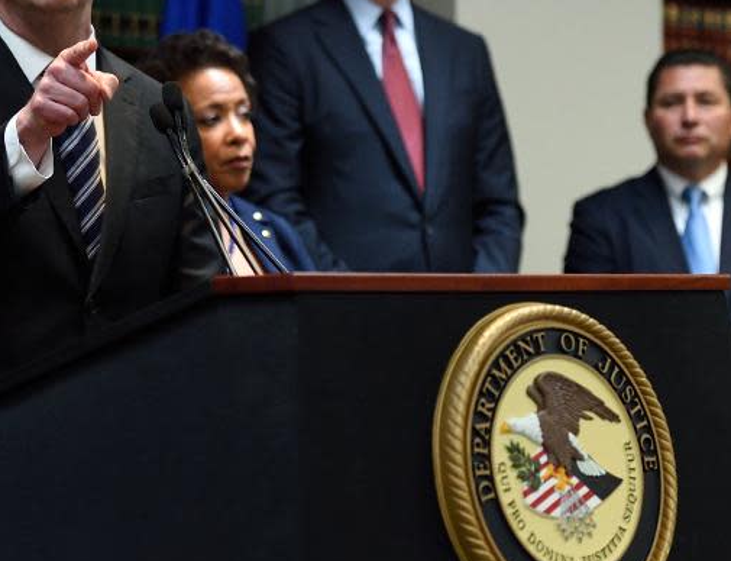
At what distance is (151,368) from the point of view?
137cm

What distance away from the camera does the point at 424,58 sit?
11.6 ft

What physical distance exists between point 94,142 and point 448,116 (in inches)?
69.6

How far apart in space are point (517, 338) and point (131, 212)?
1.89ft

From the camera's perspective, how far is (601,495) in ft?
4.61

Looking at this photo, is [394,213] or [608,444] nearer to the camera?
[608,444]

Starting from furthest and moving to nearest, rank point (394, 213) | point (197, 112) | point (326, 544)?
point (394, 213) → point (197, 112) → point (326, 544)

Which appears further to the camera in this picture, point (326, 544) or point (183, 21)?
point (183, 21)

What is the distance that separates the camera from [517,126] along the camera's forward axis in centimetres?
432

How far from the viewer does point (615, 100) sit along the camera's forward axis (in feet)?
14.6

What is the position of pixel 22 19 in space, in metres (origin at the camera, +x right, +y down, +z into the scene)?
(-0.40, -0.30, 1.84)

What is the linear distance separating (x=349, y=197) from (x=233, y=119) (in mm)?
622

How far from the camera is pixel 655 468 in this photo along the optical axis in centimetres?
146

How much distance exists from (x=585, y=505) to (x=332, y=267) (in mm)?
1756

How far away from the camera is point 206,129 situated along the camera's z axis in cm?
280

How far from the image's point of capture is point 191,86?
112 inches

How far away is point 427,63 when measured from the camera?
353 cm

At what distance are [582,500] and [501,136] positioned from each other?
229cm

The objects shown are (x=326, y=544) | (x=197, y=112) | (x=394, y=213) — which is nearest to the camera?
(x=326, y=544)

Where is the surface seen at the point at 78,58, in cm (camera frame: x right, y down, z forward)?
(-27, -21, 146)

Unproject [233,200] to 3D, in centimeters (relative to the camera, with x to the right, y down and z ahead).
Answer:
(-22, -14, 269)

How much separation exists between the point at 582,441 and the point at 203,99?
1.57m
